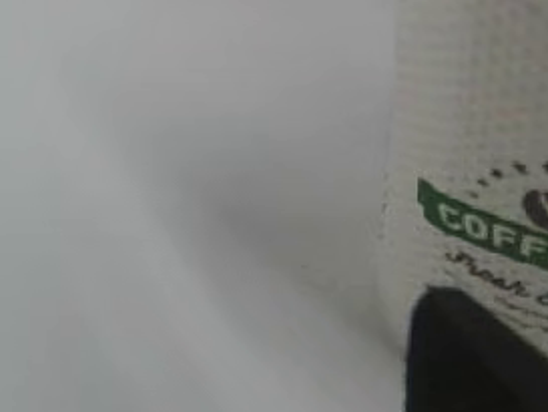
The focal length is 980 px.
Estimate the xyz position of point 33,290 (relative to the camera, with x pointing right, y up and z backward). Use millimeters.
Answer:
(-56, -20, -229)

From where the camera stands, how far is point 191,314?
231mm

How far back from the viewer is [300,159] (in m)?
0.267

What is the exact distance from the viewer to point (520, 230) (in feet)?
0.579

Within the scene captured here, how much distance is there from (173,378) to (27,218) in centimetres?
5.7

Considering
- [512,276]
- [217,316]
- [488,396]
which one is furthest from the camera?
[217,316]

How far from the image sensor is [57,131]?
0.263 metres

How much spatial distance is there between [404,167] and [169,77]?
0.355 ft

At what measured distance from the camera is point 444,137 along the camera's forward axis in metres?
0.173

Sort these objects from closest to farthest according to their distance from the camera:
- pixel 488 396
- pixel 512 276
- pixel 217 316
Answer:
1. pixel 488 396
2. pixel 512 276
3. pixel 217 316

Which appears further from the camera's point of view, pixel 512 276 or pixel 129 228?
pixel 129 228

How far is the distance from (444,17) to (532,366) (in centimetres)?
7.0

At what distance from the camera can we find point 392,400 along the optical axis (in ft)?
0.732

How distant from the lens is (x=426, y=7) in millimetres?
160

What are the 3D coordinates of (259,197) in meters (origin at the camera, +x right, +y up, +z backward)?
(-0.004, 0.002, -0.256)

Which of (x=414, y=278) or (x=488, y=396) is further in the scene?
(x=414, y=278)

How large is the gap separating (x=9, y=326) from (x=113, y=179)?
0.050 meters

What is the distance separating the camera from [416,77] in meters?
0.174

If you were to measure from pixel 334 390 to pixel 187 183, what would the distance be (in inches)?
2.59

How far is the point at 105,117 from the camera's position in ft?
0.880

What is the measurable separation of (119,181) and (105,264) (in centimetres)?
2.6

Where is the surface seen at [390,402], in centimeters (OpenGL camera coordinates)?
(2.4, -4.2, -22.3)
